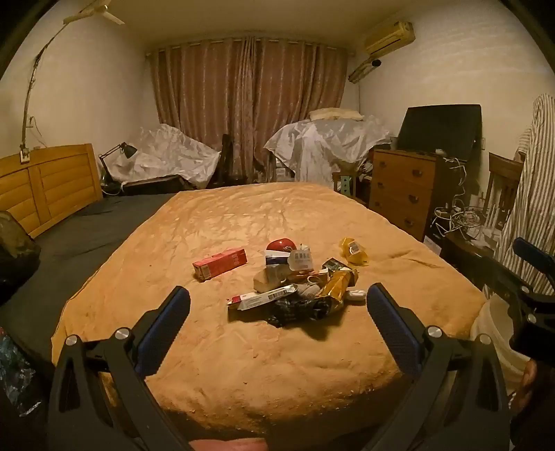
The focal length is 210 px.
Question: depth from camera for the point at <439, 109>
(A) 71 inches (B) 47 inches
Answer: (B)

Question: At what distance from the camera does the point at <102, 186> appear?
(A) 54 inches (B) 103 inches
Answer: (A)

Question: From the camera's viewpoint, is the point at <443, 306> closer in than the point at <315, 360>?
(A) No (B) Yes
Answer: (A)

Question: Between the point at <202, 164> and the point at <132, 323>, which is nearer the lens?
(A) the point at <132, 323> (B) the point at <202, 164>
Answer: (A)

